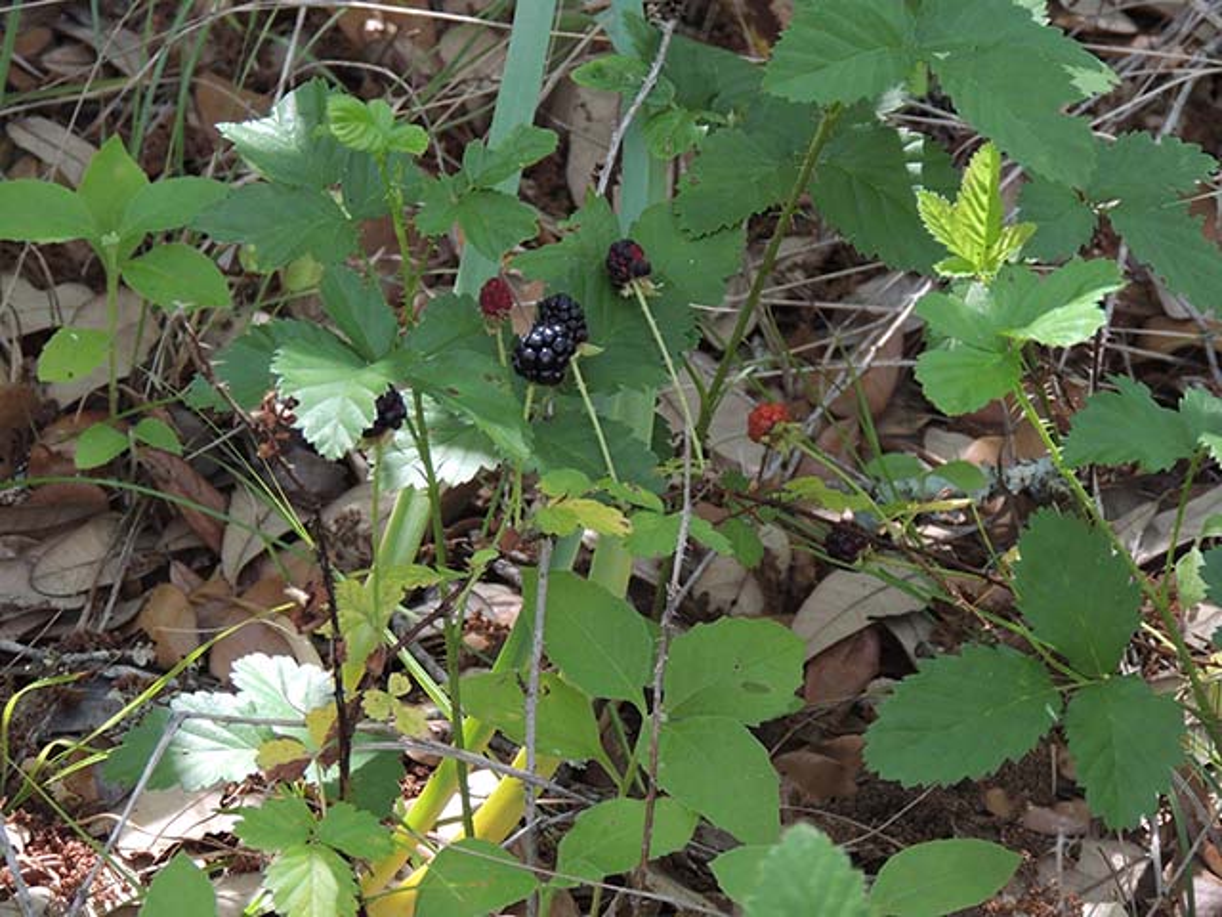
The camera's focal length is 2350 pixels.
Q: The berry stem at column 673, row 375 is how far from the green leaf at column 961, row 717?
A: ~11 centimeters
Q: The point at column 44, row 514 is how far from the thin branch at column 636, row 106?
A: ~25 centimeters
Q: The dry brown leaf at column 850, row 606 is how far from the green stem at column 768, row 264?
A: ~13 centimeters
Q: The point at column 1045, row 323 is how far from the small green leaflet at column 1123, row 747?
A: ~11 centimeters
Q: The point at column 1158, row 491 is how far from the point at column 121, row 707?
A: ~33 centimeters
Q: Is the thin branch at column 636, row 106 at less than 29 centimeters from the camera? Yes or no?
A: No
